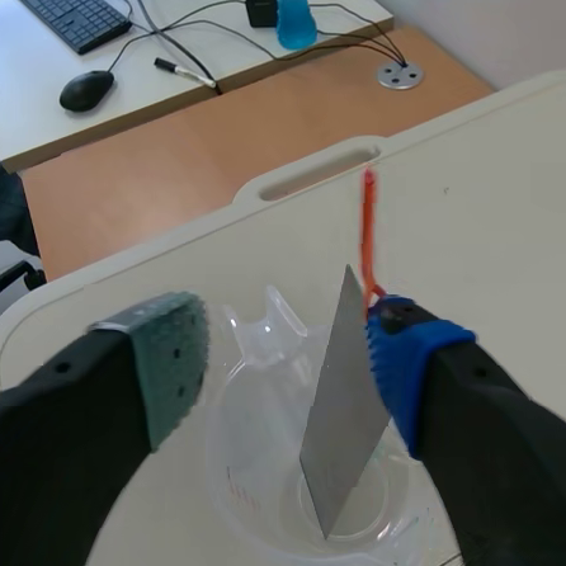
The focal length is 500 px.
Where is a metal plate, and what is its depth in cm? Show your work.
Position in the image: (399, 76)
Endpoints: (377, 76), (423, 76)
Apparent span = 423 - 377 = 46 px
Physical span ≈ 7.3 cm
Distance from the camera = focal length * physical span / apparent span = 500 * 7.3 / 46 = 79.3 cm
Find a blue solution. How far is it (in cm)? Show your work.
Position in the image: (295, 19)
Endpoints: (277, 25), (315, 25)
Apparent span = 315 - 277 = 38 px
Physical span ≈ 6.4 cm
Distance from the camera = focal length * physical span / apparent span = 500 * 6.4 / 38 = 84.2 cm
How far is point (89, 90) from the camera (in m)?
0.788
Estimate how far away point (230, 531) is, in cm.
24.8
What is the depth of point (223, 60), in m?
0.833
